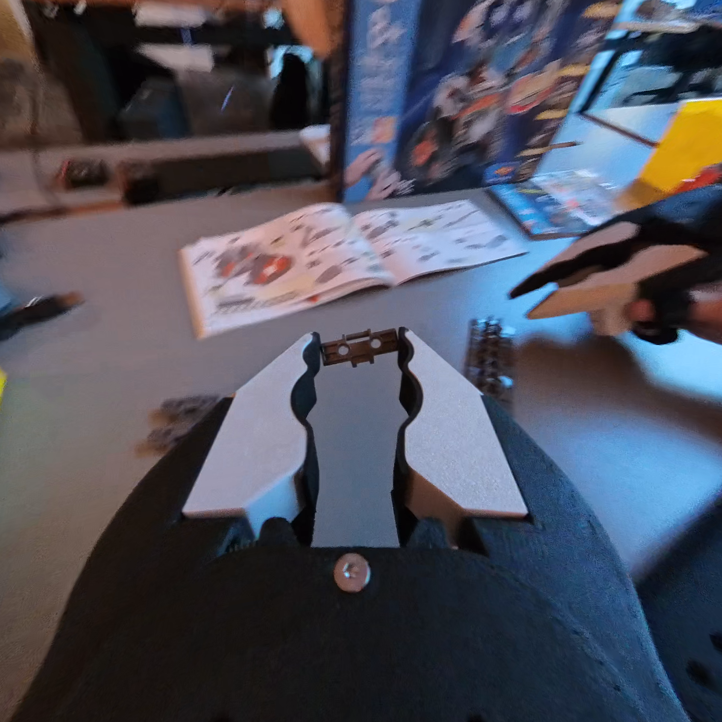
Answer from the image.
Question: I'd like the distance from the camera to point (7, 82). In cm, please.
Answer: Estimated at 234cm.

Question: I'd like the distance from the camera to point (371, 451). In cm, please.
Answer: That's 21cm.

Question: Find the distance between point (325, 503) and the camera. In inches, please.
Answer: Somewhere near 7in.

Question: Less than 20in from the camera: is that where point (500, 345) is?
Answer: yep

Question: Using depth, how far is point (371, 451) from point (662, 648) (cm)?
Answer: Close to 17cm.

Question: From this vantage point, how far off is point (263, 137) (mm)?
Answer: About 489mm from the camera.

